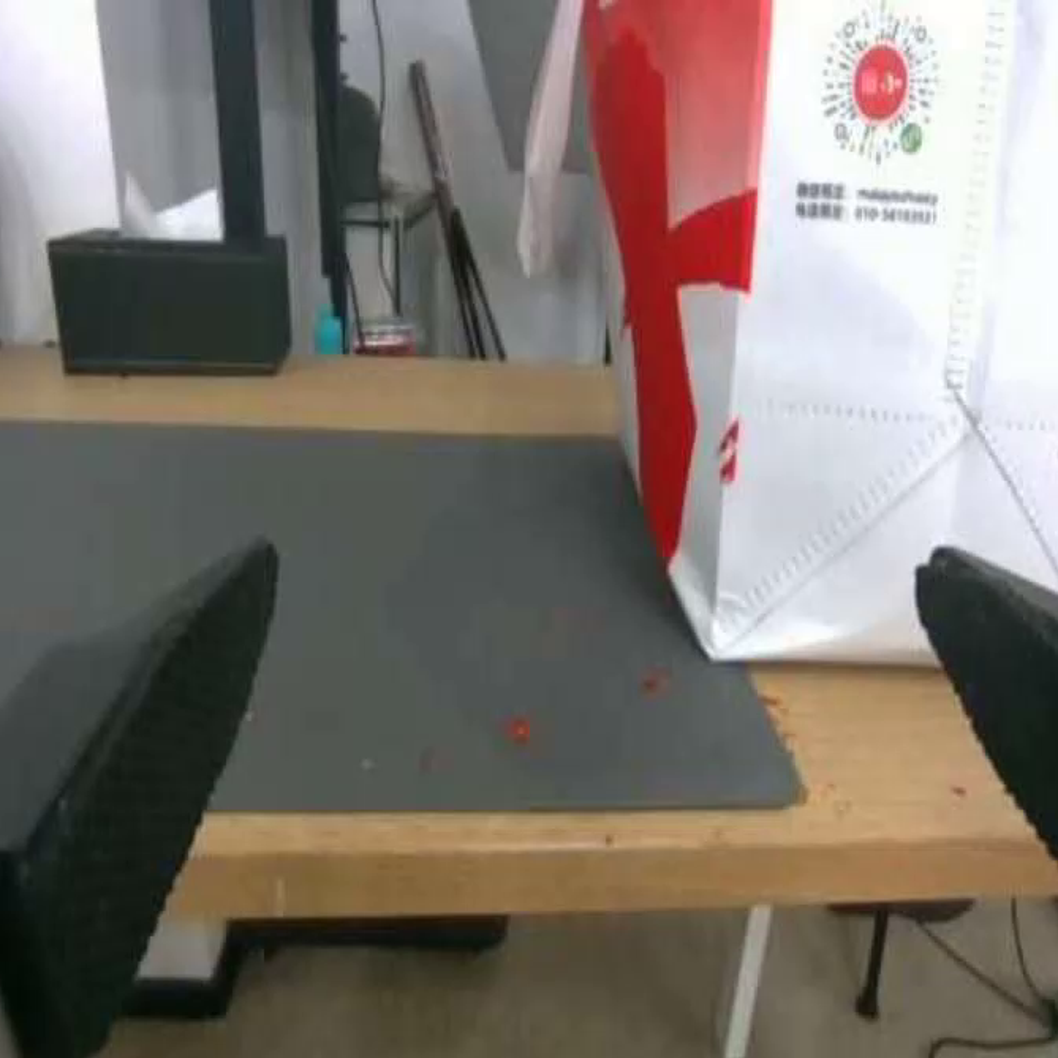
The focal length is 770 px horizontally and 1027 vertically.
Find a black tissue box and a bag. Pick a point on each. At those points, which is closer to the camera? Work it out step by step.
Black tissue box: pixel (143, 306), depth ≈ 73.5 cm
Bag: pixel (911, 234), depth ≈ 30.4 cm
Depths: 30.4 < 73.5
Answer: bag
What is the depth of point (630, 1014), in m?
1.243
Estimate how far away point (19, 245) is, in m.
0.816
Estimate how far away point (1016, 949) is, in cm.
137.8
